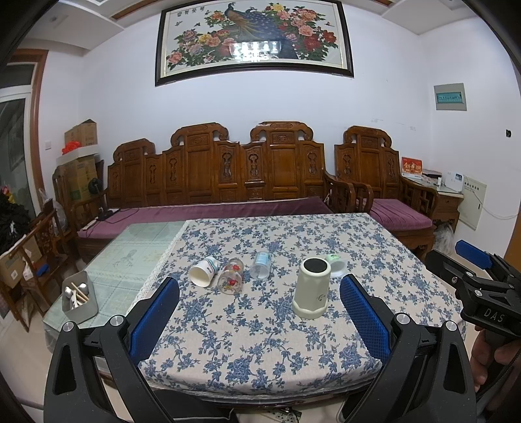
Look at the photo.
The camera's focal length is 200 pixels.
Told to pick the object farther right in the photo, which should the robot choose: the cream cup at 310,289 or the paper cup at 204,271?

the cream cup

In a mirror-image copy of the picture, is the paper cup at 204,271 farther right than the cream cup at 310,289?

yes

